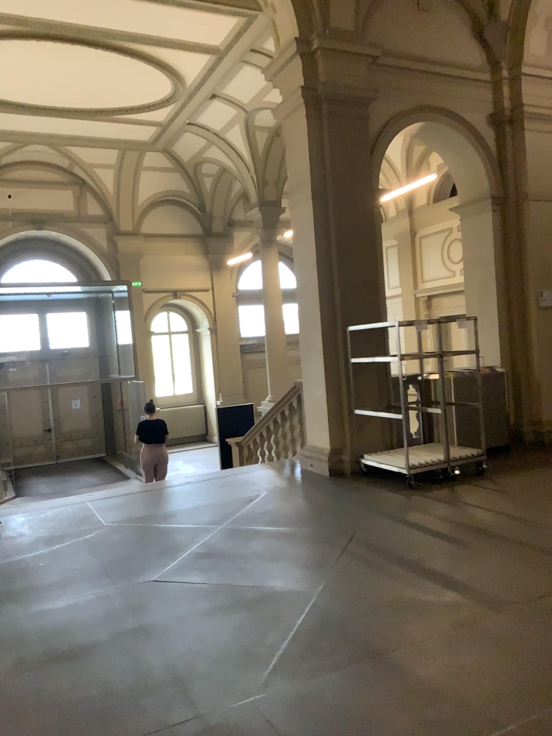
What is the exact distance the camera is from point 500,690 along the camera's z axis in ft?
8.42

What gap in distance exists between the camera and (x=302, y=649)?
9.85ft

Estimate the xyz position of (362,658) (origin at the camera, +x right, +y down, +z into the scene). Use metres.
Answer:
(0.40, 1.37, 2.88)

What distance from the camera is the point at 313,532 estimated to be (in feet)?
15.7

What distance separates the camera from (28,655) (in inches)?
125

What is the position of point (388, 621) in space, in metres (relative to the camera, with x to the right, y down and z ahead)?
(0.58, 1.34, 3.23)

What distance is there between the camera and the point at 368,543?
14.5 feet

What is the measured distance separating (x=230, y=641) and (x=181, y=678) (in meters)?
0.38

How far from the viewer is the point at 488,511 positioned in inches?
196

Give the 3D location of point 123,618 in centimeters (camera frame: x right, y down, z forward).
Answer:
(-88, 144, 352)

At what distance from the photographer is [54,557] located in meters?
4.62

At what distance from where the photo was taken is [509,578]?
3.69 m

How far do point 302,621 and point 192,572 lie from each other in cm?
110

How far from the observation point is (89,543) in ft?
16.1
